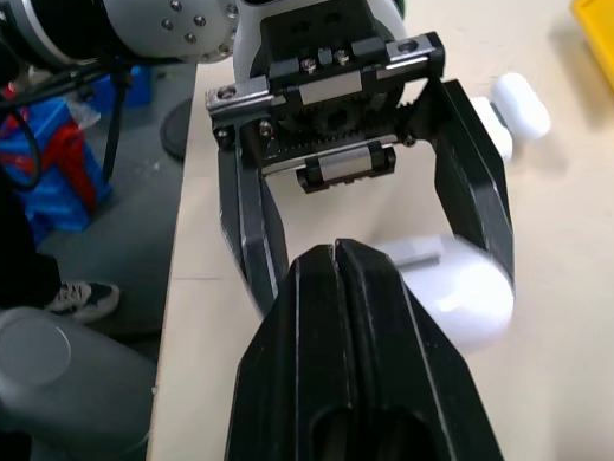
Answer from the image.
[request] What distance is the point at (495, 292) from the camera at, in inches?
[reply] 4.3
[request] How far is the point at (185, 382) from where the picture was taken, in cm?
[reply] 21.0
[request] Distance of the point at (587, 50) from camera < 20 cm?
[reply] no
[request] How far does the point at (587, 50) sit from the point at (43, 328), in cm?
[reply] 46.7
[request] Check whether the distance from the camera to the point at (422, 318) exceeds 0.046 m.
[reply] yes
